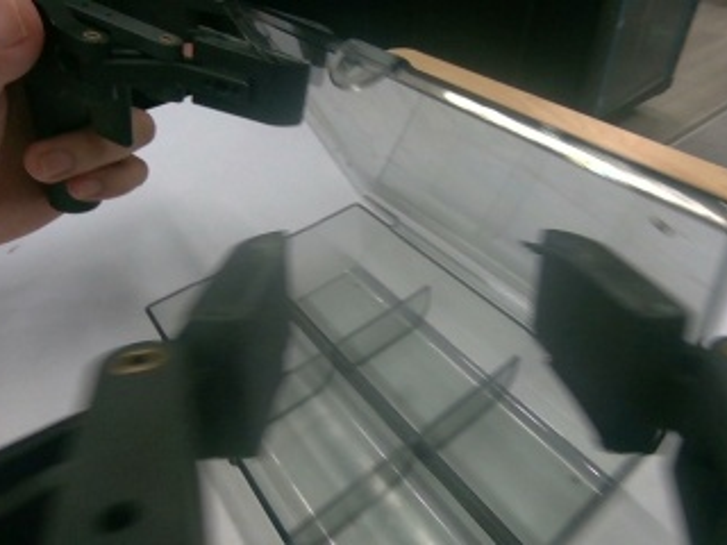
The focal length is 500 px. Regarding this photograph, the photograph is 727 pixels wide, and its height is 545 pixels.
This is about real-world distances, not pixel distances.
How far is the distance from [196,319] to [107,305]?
25.1 centimetres

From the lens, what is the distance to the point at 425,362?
247 mm

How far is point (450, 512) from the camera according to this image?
0.639 feet

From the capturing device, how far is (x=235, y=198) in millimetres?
367

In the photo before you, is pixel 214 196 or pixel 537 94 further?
pixel 537 94

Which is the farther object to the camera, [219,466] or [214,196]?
[214,196]

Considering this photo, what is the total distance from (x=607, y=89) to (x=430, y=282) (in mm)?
1528

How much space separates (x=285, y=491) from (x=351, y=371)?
2.50 inches

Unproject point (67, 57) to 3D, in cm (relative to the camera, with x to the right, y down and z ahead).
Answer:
(-9.6, -6.9, 16.1)

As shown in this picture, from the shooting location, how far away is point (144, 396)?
65 mm

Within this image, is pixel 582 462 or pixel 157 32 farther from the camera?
pixel 582 462

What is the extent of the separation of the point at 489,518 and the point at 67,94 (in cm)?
23.9

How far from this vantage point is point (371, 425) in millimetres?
224

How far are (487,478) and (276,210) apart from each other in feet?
0.746

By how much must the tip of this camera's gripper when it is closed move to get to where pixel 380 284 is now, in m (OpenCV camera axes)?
(-0.002, 0.001, 0.178)

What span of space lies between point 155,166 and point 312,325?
22.9 cm

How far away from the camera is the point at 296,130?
1.425 ft

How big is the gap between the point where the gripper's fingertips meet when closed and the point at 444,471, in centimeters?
12.4

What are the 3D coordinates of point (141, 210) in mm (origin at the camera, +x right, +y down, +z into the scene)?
(-162, -46, 365)

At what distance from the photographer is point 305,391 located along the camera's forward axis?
0.777 feet

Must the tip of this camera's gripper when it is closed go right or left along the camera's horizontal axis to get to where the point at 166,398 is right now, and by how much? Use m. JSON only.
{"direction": "left", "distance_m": 0.038}

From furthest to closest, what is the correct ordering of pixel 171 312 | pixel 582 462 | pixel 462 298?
pixel 462 298 → pixel 171 312 → pixel 582 462

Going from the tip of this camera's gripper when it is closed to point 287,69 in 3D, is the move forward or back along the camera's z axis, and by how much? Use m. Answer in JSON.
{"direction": "forward", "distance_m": 0.056}

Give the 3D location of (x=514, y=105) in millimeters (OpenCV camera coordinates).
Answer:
(150, -165, 483)

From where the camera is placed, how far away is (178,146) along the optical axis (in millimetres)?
429

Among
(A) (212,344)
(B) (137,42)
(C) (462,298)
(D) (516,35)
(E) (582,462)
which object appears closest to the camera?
(A) (212,344)

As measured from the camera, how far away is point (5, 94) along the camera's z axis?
0.651 ft
